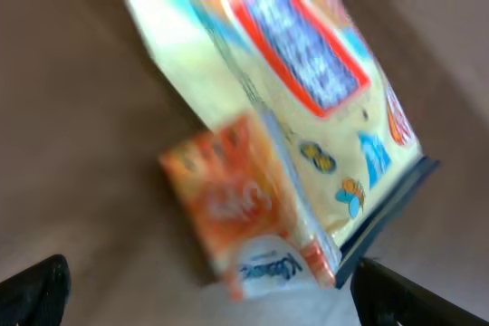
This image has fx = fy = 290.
Looking down the gripper's axis, the fingertips are behind the packet at (271, 248) by 21 millimeters.
The sideways correction needed to align the end effector with the packet at (271, 248) is 24 millimeters to the right.
